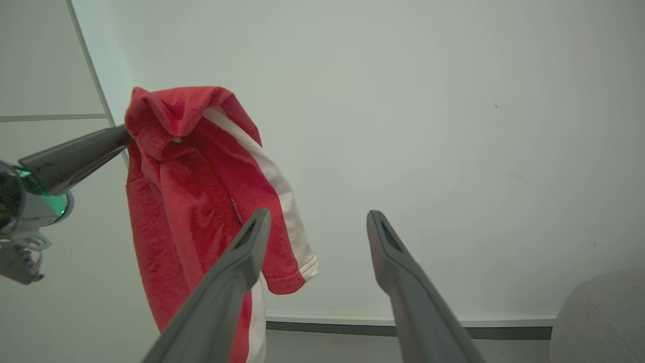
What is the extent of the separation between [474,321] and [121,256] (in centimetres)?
103.0

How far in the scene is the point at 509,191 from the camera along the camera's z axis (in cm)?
54.1

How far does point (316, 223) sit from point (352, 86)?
0.388m

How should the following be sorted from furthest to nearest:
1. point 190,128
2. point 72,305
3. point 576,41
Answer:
point 72,305, point 576,41, point 190,128

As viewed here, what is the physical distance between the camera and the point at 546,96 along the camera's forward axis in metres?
0.465

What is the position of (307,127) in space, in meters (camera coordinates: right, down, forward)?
(-0.040, -0.198, 0.665)

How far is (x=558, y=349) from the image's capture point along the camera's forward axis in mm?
371

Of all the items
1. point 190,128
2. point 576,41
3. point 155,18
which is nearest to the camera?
point 190,128

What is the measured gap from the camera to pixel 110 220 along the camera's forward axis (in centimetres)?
71.6

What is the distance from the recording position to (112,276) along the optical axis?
27.20 inches

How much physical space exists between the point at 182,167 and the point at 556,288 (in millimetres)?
803

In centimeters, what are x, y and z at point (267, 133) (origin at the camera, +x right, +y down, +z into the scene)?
(-15.9, -19.4, 71.3)

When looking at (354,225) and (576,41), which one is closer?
(576,41)

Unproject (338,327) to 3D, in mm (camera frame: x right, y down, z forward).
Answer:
(55, 435, 838)

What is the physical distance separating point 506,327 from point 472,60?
25.98 inches

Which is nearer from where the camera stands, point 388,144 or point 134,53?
point 388,144

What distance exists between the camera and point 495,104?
1.644 feet

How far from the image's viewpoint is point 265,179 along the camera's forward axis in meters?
0.206

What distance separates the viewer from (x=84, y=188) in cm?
65.7

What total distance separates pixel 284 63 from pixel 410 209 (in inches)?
19.60

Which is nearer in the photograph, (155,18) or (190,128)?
(190,128)

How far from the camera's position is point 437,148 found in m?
0.568

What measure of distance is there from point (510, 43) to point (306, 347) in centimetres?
97.9
